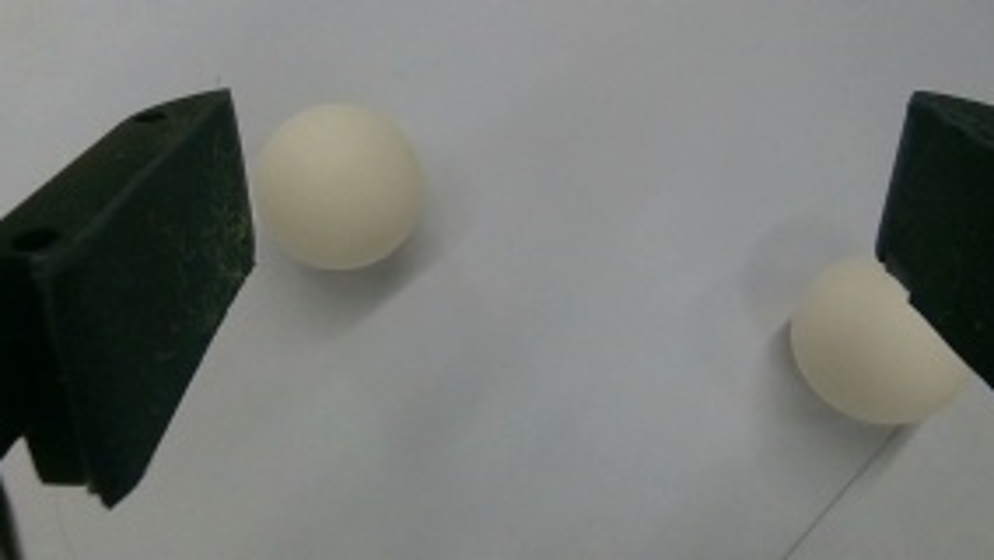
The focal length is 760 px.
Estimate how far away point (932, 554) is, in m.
0.181
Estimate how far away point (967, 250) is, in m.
0.086
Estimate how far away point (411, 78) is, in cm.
22.4
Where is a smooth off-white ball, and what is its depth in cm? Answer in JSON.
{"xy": [341, 183], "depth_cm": 17.1}
